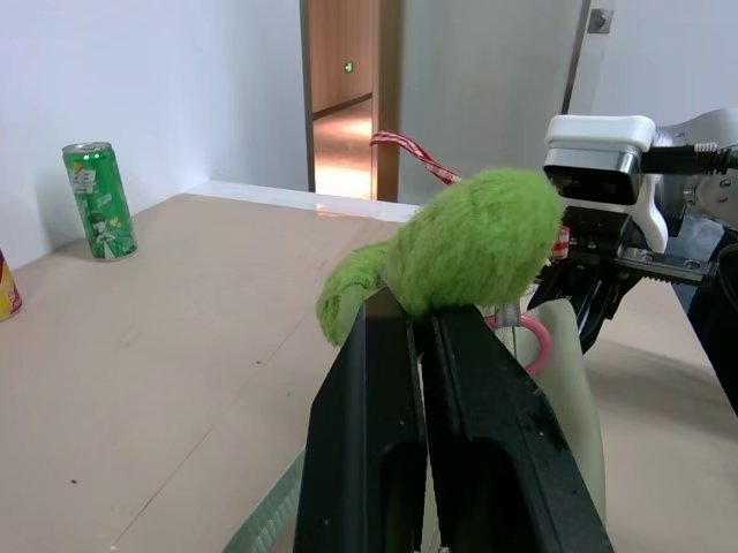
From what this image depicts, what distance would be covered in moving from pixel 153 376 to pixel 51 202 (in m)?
0.35

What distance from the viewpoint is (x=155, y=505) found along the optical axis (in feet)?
0.92

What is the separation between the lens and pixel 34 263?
56.7cm

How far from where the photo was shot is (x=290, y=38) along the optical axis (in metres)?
1.05

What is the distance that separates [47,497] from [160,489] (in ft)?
0.23

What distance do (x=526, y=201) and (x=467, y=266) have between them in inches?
0.71

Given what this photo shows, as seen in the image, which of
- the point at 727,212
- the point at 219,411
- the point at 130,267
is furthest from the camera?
the point at 130,267

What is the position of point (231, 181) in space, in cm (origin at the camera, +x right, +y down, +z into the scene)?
(-28.7, -19.9, 94.2)

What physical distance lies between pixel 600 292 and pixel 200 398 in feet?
0.99

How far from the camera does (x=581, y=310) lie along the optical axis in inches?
9.17

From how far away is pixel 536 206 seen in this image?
8.6cm

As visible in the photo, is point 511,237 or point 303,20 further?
point 303,20

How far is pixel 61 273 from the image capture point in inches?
21.43

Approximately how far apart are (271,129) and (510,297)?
1057mm

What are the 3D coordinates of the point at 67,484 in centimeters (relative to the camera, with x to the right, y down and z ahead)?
(-19.7, 13.6, 29.2)

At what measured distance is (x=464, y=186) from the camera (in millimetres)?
87

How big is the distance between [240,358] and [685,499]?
35.0 centimetres

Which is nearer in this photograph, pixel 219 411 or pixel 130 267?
pixel 219 411

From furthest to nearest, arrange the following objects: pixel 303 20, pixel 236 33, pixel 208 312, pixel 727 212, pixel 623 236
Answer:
pixel 303 20
pixel 236 33
pixel 208 312
pixel 727 212
pixel 623 236

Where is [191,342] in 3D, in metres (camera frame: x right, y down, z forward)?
(-0.167, 0.063, 0.426)

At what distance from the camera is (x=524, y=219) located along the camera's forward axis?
8.4cm

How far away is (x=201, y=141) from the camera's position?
0.83m

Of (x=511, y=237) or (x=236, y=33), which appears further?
(x=236, y=33)
